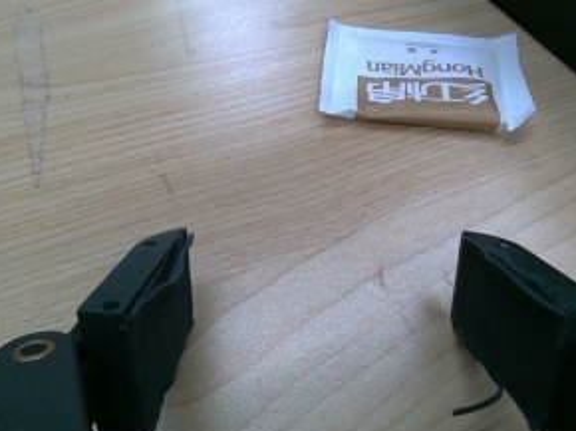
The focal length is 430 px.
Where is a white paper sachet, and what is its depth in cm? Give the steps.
Pixel: (404, 76)
Opposite edges: (324, 69), (524, 84)
Size in pixels = √((524 − 324)² + (84 − 69)²) = 201 px
Physical size ≈ 6.6 cm
Depth = focal length × physical size / size in pixels = 430 × 6.6 / 201 = 14.1 cm
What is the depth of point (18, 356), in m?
0.062
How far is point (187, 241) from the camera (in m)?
0.093
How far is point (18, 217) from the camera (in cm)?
12.1
